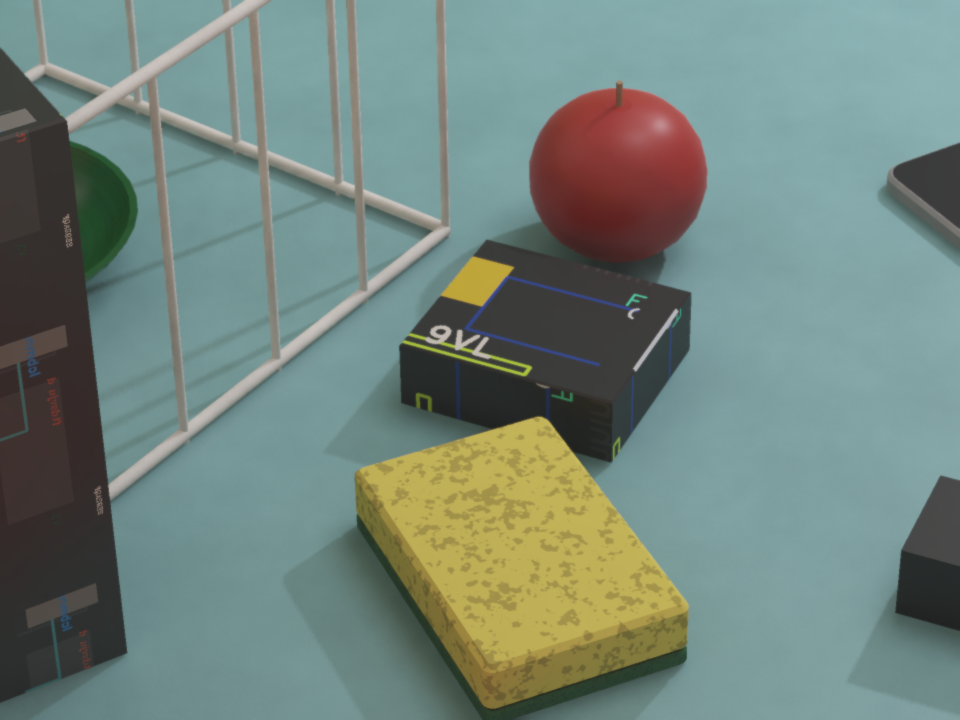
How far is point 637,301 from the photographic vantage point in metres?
1.094

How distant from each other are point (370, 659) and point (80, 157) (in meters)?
0.298

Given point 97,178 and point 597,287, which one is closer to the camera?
point 597,287

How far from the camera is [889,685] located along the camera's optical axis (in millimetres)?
970

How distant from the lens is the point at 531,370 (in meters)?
1.061

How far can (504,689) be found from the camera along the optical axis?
949mm

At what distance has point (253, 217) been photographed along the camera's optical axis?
1190 mm

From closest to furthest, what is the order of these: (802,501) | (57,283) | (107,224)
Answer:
(57,283)
(802,501)
(107,224)

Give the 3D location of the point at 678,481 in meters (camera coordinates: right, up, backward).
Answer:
(0.070, -0.043, -1.055)

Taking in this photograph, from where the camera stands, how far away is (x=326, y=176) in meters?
1.202

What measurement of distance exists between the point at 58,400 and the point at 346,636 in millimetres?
139

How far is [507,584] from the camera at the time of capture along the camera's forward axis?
3.195 ft

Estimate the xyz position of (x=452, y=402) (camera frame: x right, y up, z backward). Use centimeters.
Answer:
(-1.0, -1.5, -108.0)

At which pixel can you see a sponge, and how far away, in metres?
[520,569], 0.980 metres

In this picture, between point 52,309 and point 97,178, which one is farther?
point 97,178

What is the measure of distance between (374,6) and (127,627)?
1.350ft

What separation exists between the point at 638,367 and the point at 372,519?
0.116 meters

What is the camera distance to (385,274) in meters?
1.148
